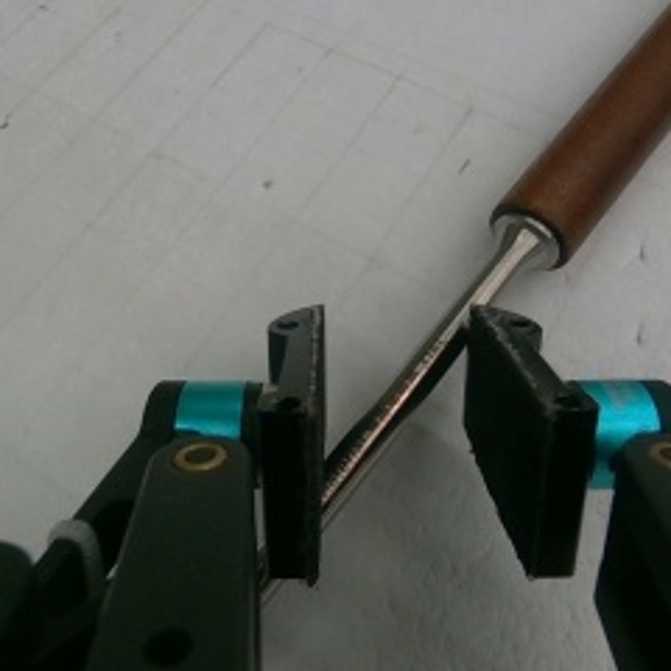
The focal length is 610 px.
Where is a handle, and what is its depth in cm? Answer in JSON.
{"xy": [568, 188], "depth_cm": 11.4}
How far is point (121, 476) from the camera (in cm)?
7.2
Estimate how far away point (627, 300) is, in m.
0.121
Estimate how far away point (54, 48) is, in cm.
15.5
